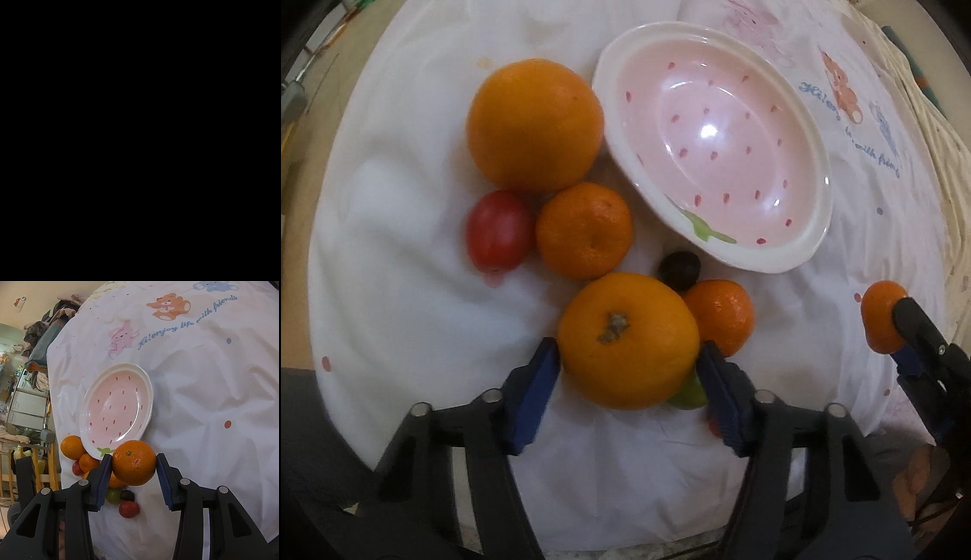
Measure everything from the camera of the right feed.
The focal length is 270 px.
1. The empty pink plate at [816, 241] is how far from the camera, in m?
0.152 meters
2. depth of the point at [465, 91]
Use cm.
9.6 centimeters
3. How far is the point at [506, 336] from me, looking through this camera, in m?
0.113 meters
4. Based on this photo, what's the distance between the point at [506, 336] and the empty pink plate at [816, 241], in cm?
20.1 centimeters
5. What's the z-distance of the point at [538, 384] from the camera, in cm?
8.7 centimeters
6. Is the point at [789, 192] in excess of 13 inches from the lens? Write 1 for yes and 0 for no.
0
